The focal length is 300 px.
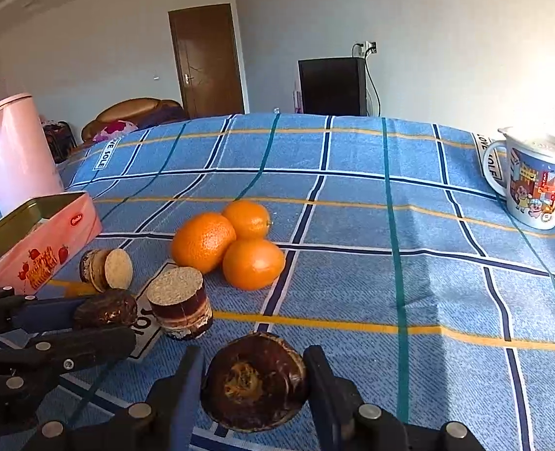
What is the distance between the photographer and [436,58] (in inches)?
41.93

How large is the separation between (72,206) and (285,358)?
10.43 inches

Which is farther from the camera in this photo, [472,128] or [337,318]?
[472,128]

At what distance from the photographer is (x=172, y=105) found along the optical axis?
3462 millimetres

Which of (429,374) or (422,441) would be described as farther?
(429,374)

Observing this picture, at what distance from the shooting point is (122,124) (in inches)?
123.77

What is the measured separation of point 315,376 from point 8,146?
0.542 meters

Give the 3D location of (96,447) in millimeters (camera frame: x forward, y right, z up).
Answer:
(52, -47, -57)

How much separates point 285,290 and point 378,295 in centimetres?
6.0

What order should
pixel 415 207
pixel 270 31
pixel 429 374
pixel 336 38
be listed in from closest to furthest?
1. pixel 429 374
2. pixel 415 207
3. pixel 336 38
4. pixel 270 31

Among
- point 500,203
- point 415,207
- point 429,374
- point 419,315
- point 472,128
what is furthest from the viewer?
point 472,128

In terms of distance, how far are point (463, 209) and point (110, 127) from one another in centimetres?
375.4

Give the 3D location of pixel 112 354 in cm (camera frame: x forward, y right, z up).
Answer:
(11.4, -7.6, -5.8)

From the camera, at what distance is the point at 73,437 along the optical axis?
52 millimetres

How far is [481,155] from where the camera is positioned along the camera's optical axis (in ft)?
1.111

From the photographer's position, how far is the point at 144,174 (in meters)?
0.423

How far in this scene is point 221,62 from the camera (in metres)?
3.954

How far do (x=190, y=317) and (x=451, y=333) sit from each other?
0.487 ft

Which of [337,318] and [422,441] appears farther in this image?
[337,318]

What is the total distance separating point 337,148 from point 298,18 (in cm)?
240.5

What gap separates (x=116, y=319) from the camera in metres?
0.126

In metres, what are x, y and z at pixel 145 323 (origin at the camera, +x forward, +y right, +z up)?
(0.170, -0.084, -0.061)

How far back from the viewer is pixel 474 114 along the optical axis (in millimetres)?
982
